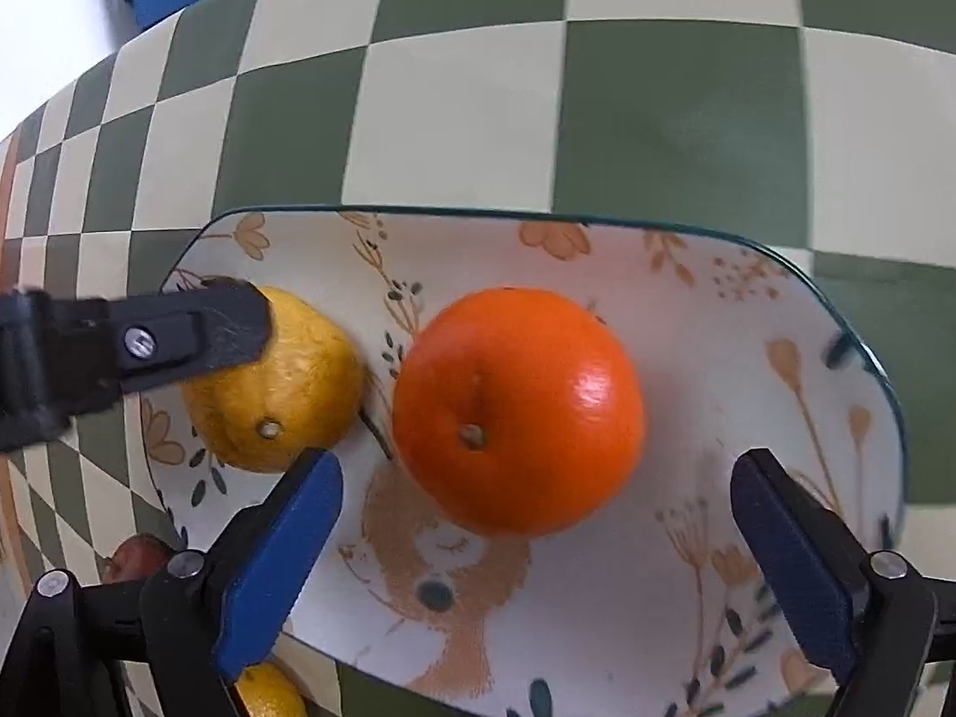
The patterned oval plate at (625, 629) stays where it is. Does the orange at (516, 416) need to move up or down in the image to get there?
down
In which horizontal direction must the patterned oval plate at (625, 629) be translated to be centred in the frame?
left
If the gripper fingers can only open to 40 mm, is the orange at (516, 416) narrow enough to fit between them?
no
